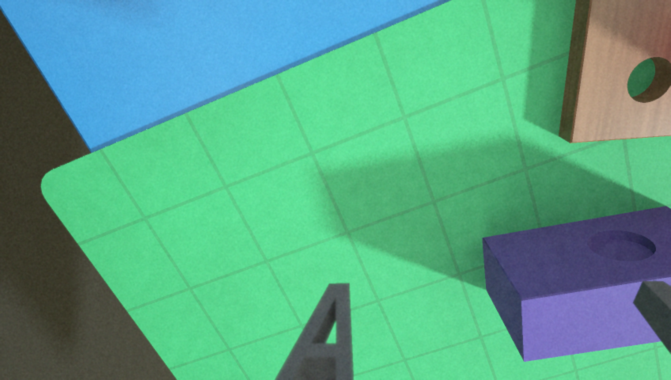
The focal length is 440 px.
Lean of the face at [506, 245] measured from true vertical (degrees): 0
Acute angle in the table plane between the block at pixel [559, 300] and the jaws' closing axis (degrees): 11
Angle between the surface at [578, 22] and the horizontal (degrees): 90
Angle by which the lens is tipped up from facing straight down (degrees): 23
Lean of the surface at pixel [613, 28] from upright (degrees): 90
